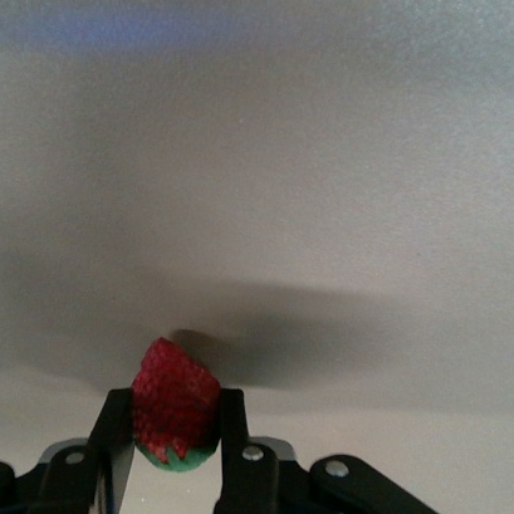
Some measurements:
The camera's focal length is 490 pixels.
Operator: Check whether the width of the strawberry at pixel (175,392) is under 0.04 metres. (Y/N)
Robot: Y
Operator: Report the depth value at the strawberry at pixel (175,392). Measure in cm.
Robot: 14.7
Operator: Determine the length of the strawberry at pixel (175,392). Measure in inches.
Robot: 1.5
